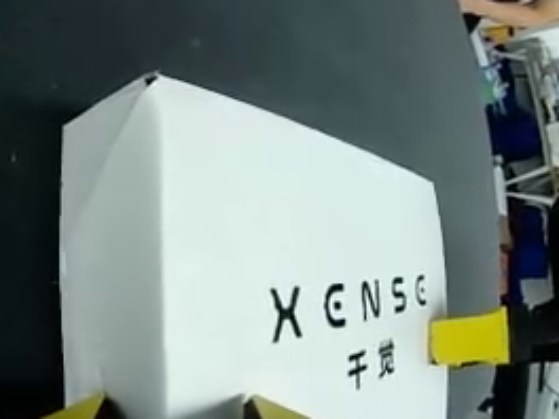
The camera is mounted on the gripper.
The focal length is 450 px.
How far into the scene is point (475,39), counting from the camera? 135.9 centimetres
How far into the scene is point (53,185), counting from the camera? 11.6 centimetres
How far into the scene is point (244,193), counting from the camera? 11.4 centimetres
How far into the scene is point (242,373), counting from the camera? 10.6 centimetres
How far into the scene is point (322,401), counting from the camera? 13.2 centimetres
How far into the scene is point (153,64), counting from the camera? 15.1 centimetres
